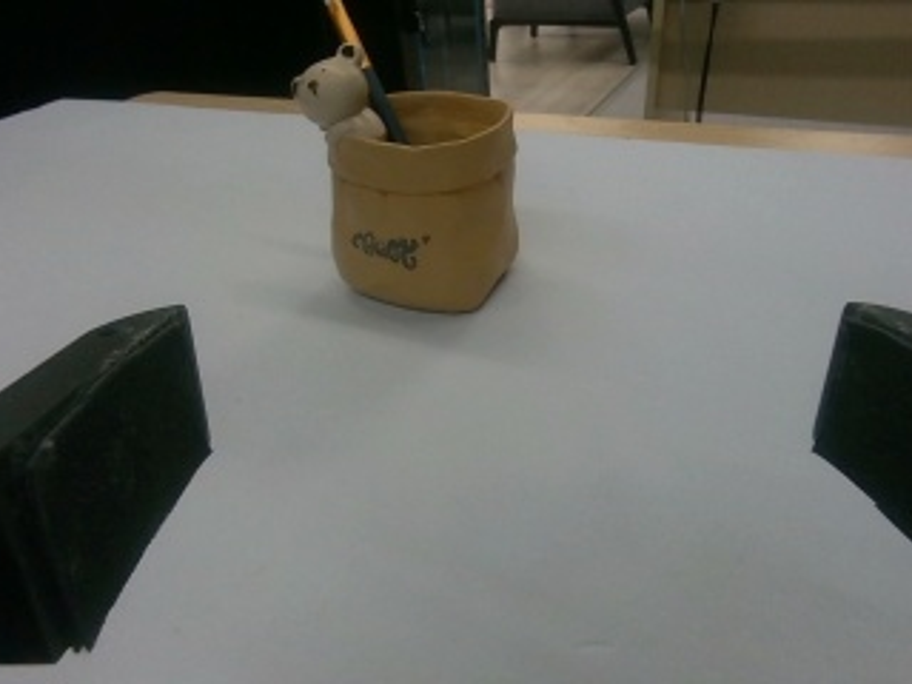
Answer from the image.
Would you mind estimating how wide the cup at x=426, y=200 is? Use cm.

My estimate is 7.5cm.

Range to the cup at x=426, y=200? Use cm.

Maybe 24.1cm.

